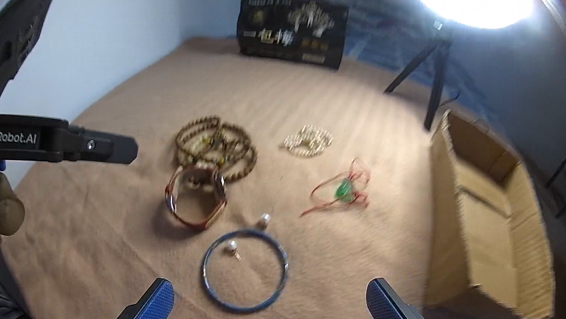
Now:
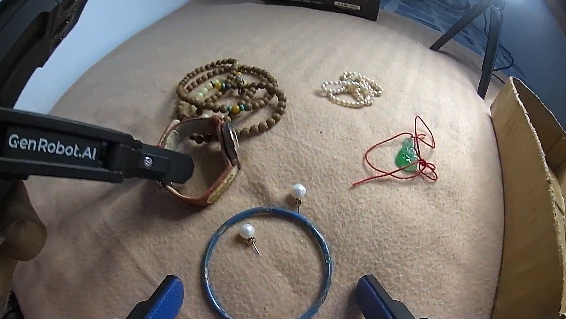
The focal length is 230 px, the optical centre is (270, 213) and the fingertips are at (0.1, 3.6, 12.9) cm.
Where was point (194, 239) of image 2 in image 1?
[195, 251]
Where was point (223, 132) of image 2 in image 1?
[215, 179]
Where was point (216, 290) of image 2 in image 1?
[212, 284]
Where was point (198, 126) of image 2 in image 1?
[196, 173]
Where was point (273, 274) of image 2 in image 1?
[249, 272]
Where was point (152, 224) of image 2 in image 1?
[163, 242]
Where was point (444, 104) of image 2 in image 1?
[384, 144]
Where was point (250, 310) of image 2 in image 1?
[234, 295]
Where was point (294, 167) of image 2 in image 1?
[262, 202]
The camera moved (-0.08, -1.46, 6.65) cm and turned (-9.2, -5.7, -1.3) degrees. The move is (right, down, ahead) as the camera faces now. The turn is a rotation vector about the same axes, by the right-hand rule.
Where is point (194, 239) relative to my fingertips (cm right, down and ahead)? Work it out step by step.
Same point in image 1: (195, 251)
Lens distortion: small
Corrected for the turn = (195, 251) rotated by (9.2, 5.7, 1.3) degrees = (220, 212)
Parallax in y = 212 - 239 = -27 px
Pixels from centre = 212 - 213 = -1 px
Depth = (focal length × move down - pixels from centre × move ahead) / parallax = (230 × (-1.46) - (-1) × 6.65) / (-27) = (-335.8 - (-6.65)) / (-27) = -329.15 / (-27) = 12.2 cm
Right of the camera ≈ -4.2 cm
Down from the camera ≈ 1.5 cm
Offset = (right, down, depth) - fingertips = (-4.2, 1.5, 12.2) - (0.1, 3.6, 12.9) = (-4.3, -2.1, -0.7) cm
Between the fingers? no
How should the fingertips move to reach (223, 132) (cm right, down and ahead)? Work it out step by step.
Same point in image 1: (215, 179)
Lens distortion: too large to triangulate
Depth ≈ 13.1 cm
Right of the camera ≈ -2.8 cm
Down from the camera ≈ -4.8 cm
Offset = (right, down, depth) - fingertips = (-2.8, -4.8, 13.1) - (0.1, 3.6, 12.9) = (-2.9, -8.4, 0.2) cm
Between the fingers? no
